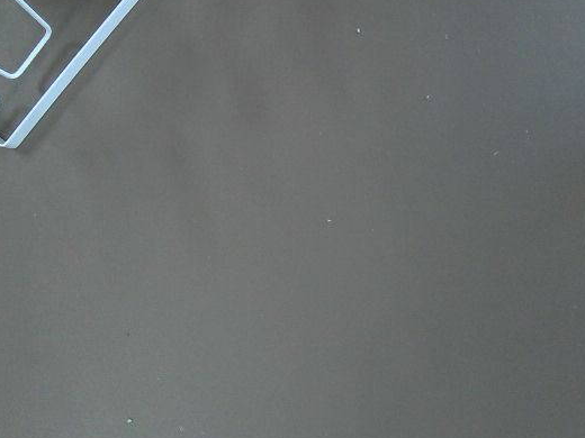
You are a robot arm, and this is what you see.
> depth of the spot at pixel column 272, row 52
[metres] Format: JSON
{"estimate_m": 0.365}
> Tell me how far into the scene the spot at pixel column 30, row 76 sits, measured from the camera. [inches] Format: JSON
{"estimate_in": 14.6}
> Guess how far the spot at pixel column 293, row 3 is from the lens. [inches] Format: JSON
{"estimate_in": 14.3}
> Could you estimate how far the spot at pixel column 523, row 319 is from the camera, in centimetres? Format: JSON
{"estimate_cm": 36.2}
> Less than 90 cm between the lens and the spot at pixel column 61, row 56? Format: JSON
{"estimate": true}
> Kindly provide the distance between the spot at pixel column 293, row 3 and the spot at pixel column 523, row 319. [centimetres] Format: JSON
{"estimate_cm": 27.0}
